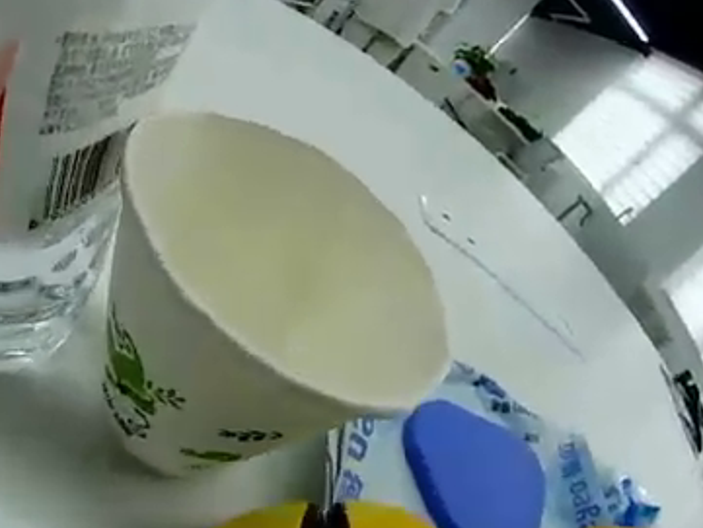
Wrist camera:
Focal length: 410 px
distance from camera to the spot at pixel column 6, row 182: 0.045m
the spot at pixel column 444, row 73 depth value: 2.788m
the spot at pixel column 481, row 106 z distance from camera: 3.172m
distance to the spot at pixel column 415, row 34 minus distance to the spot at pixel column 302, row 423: 2.244m
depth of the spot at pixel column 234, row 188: 0.093m
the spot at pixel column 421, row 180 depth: 0.423m
